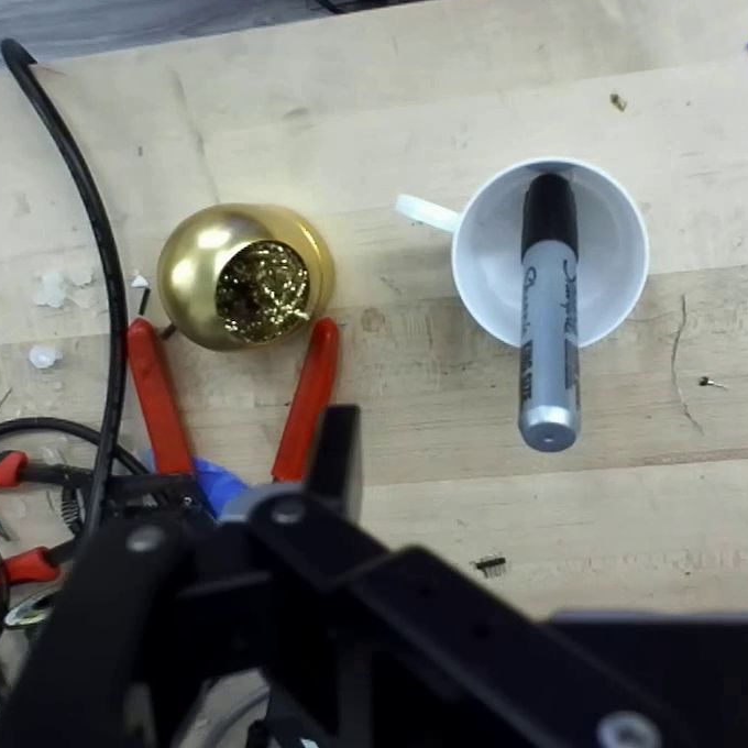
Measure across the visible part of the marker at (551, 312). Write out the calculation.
Actual size ≈ 1.9 cm
Edges: (521, 312), (575, 312)
Size in the image = 575 − 521 = 54 px
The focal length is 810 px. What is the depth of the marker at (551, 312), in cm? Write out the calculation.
Depth = focal length × actual size / size in the image = 810 × 1.9 / 54 = 28.5 cm
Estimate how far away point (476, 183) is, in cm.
37.9
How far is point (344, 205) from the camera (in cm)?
38.9
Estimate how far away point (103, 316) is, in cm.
41.5
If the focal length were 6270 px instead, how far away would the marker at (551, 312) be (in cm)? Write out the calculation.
Depth = focal length × actual size / size in the image = 6270 × 1.9 / 54 = 220.6 cm
